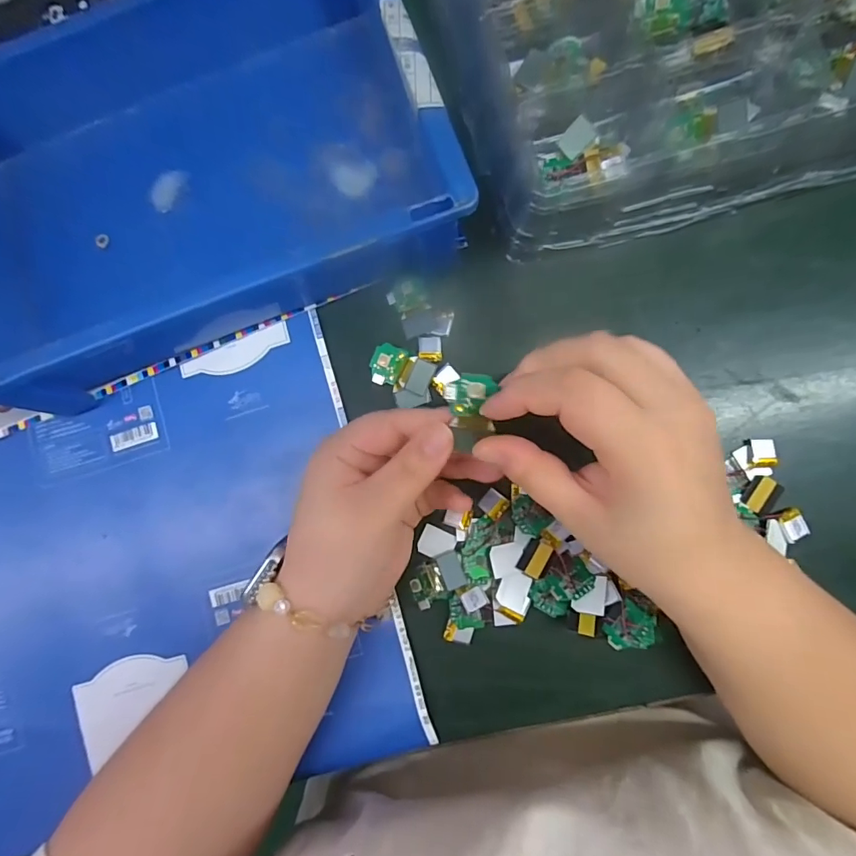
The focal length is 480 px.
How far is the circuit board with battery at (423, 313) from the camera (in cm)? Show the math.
Edge pixels: (386, 295), (449, 334)
True size ≈ 4.7 cm
Apparent size = √((449 - 386)² + (334 - 295)²) = 74 px
Depth = focal length × true size / apparent size = 480 × 4.7 / 74 = 30.5 cm
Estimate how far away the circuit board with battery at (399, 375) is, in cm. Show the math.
Edge pixels: (369, 367), (437, 367)
True size ≈ 4.3 cm
Apparent size = 437 - 369 = 68 px
Depth = focal length × true size / apparent size = 480 × 4.3 / 68 = 30.4 cm
